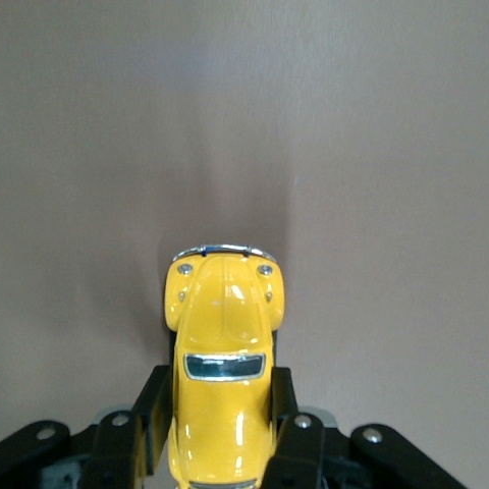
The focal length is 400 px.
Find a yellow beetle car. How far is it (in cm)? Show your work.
Location: (223, 294)
Opposite edges: (173, 366), (271, 366)
Size in the image = 271 - 173 = 98 px
Real size ~ 3.6 cm
Distance = focal length * real size / size in the image = 400 * 3.6 / 98 = 14.7 cm
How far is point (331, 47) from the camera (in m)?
0.161
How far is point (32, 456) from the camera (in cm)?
10.0
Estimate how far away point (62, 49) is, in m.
0.152
